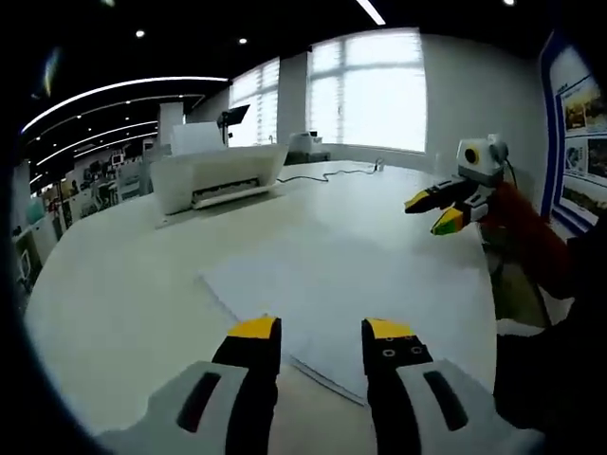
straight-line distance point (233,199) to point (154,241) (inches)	11.2
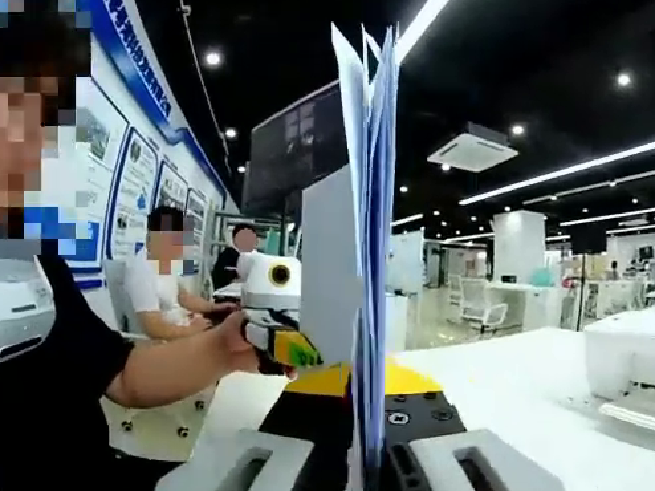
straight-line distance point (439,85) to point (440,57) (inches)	17.0
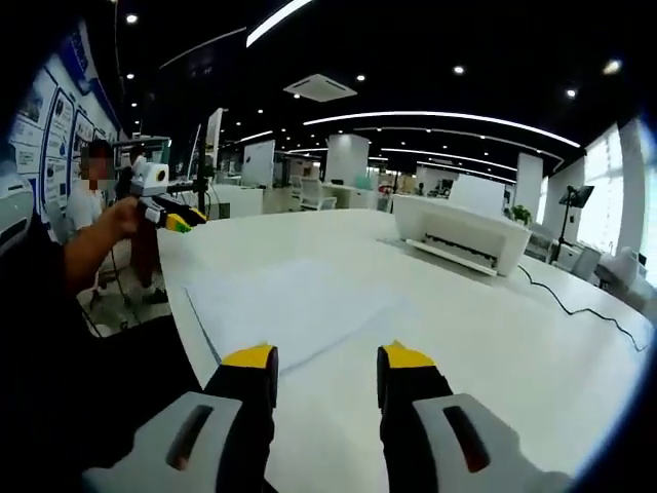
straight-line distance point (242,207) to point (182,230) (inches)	76.6
